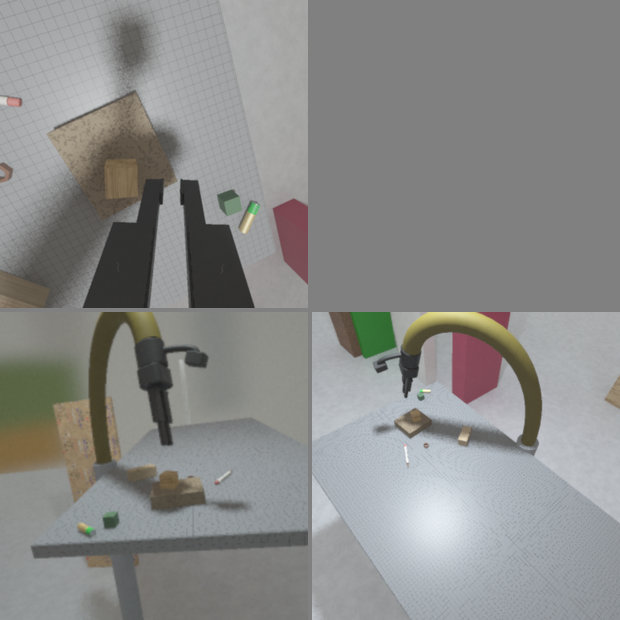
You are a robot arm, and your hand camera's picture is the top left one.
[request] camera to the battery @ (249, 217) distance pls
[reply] 33.0 cm
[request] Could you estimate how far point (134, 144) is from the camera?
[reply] 25.6 cm
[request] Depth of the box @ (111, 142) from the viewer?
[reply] 25.2 cm
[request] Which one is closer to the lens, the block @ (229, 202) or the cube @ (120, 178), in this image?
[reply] the cube
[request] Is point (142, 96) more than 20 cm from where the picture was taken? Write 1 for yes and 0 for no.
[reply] 1
